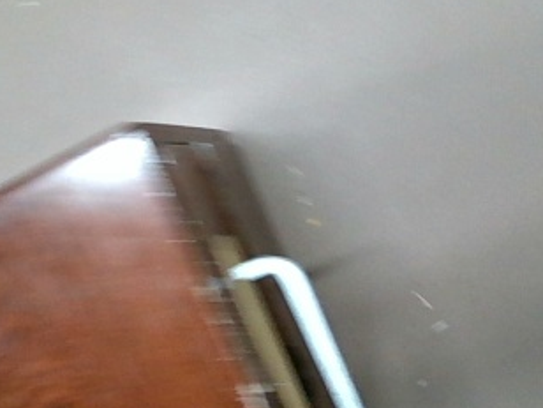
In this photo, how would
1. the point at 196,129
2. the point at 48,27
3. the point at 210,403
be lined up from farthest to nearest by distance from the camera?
the point at 48,27 → the point at 196,129 → the point at 210,403

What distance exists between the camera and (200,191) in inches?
14.86

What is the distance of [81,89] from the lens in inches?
21.59

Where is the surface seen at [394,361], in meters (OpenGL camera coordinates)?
(0.096, -0.123, -0.534)

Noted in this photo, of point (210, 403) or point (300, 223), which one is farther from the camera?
point (300, 223)

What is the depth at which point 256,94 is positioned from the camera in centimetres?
53.1

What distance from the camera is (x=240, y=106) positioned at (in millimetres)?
534

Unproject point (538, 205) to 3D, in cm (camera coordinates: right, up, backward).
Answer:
(19.6, -0.2, -51.1)

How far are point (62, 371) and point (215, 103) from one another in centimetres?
26.0

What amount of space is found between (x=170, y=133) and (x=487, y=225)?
26.5cm

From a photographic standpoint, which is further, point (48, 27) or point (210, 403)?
point (48, 27)

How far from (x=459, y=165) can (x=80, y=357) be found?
313mm

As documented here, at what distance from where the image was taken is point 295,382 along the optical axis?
0.392 meters

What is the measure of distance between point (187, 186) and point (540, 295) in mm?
301

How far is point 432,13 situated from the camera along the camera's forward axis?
510 millimetres

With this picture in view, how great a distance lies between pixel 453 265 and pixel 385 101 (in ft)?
0.440

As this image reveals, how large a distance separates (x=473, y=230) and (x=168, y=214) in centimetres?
27.5

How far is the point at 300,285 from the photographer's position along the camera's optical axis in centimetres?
38.0

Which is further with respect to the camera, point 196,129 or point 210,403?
point 196,129

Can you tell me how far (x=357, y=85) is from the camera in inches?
20.54

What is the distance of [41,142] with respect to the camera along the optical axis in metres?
0.556

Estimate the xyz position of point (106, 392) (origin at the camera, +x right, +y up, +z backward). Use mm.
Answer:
(-85, -97, -343)

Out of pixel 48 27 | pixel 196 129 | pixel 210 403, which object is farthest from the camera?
pixel 48 27
